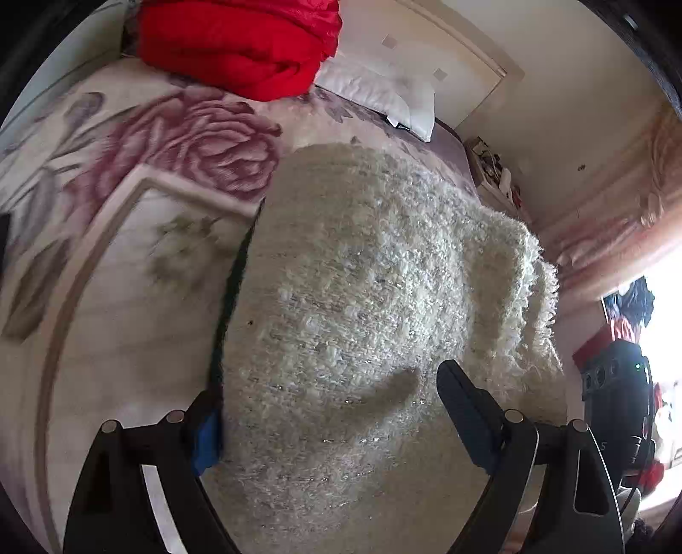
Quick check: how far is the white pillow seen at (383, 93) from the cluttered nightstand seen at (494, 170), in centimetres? 74.5
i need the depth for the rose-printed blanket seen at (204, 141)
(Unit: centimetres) 39.3
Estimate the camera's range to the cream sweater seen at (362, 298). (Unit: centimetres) 10.4
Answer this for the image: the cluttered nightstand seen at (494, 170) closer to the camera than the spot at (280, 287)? no
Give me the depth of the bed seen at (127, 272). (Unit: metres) 0.256
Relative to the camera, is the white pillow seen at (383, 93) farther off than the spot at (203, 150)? yes
